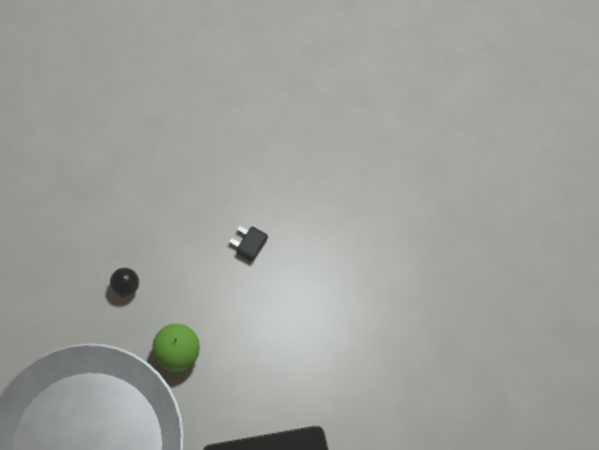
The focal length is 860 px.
Operator: The ball at (x=124, y=281) is how far from the camera?
Robot: 44.4 inches
Operator: Tell me which of the spot at (x=317, y=131) and the spot at (x=119, y=433) sits nearer to the lens.
Robot: The spot at (x=119, y=433)
Operator: Tell me how far into the scene the charger at (x=250, y=242) sits, measured from the camera.
Robot: 47.1 inches
Operator: depth from camera for the spot at (x=114, y=433)
Robot: 42.5 inches
Operator: depth check: the spot at (x=76, y=393) vs the spot at (x=470, y=72), which is farther
Robot: The spot at (x=470, y=72)
Operator: How far is the ball at (x=124, y=281) away from the charger at (x=250, y=242)?
Robot: 7.2 inches
